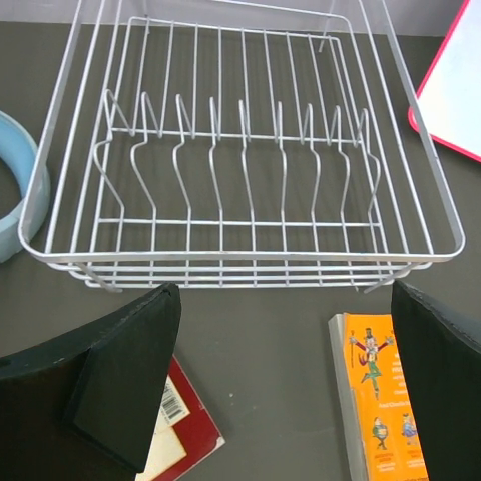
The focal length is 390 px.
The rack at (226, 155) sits 43 centimetres from the camera.
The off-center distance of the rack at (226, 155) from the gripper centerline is 6 centimetres left.
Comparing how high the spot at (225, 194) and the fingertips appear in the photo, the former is higher.
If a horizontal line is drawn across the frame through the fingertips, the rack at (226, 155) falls above it.
